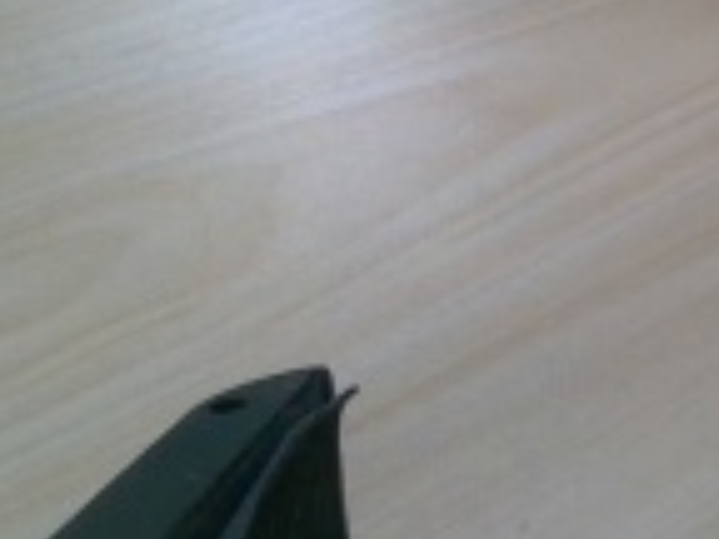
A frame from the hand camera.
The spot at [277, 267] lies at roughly 8.0 inches from the camera.
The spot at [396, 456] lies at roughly 6.8 inches from the camera.
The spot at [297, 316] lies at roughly 7.6 inches from the camera.
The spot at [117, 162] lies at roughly 8.9 inches from the camera.
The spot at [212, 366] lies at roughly 7.4 inches from the camera.
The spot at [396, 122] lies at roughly 8.9 inches from the camera.
